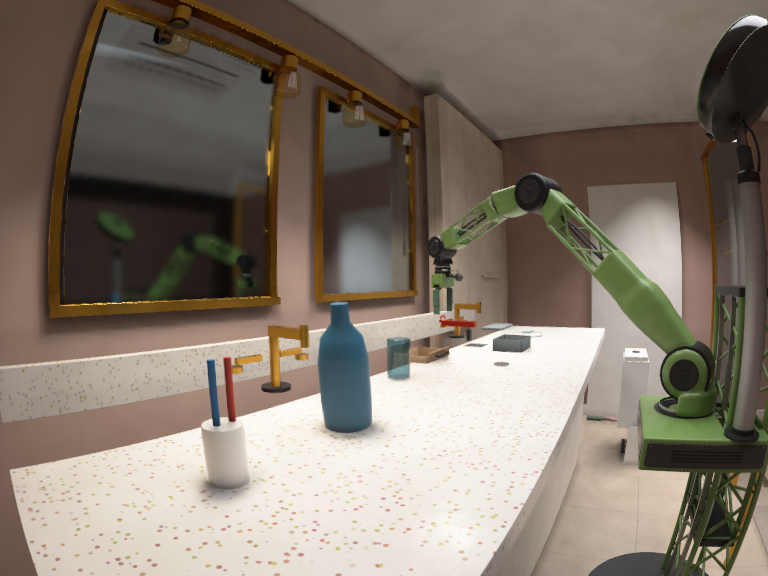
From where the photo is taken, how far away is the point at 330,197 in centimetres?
191.2

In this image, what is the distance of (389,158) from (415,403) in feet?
5.750

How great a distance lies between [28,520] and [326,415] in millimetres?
603

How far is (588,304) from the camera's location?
3.308 meters

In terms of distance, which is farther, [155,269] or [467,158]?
[467,158]

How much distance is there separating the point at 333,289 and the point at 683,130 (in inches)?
134.05

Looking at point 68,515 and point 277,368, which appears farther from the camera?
point 277,368

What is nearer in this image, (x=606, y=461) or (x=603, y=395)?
(x=606, y=461)

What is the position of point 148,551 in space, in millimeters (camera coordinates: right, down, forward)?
(-276, 309, 333)

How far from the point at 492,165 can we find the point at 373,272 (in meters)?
1.896

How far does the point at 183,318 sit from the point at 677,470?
152.7cm

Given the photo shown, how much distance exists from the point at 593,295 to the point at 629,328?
450 mm

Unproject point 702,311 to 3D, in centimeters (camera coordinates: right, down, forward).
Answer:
(279.6, 20.6, 268.6)

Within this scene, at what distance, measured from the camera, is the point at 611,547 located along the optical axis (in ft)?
4.437

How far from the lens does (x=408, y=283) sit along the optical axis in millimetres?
2528

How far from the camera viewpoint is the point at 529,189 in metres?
1.124

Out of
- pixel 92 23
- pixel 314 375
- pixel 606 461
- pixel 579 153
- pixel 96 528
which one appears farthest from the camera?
pixel 579 153

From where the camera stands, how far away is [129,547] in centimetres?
33.1

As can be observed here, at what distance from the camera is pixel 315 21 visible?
1796 mm

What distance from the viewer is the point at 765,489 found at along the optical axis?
133.5cm

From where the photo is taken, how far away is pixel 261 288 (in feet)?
5.129

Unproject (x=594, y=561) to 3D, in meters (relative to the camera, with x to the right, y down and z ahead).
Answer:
(0.933, 1.213, 1.286)

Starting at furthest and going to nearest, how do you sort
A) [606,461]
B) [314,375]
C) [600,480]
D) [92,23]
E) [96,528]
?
[606,461] > [600,480] > [314,375] > [92,23] > [96,528]
